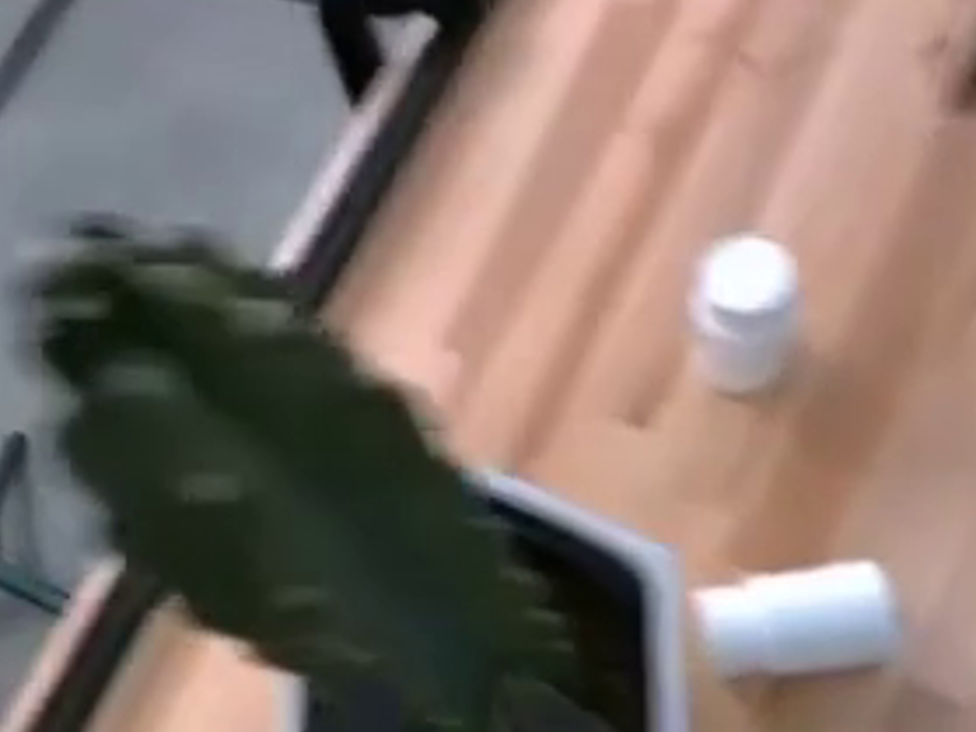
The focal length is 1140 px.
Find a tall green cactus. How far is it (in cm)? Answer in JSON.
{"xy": [285, 495], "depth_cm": 21.1}
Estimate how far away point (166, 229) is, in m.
1.77
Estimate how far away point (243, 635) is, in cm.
24.5
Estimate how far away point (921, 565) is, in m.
0.47
